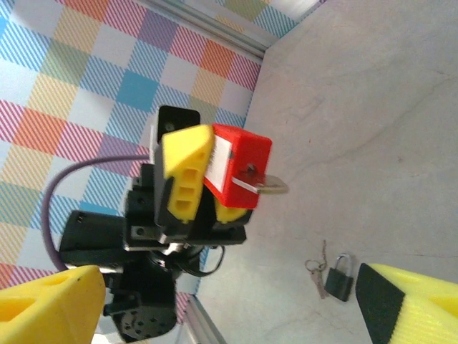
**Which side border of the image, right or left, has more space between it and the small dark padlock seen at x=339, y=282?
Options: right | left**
left

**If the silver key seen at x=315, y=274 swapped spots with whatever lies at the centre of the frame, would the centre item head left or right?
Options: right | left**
right

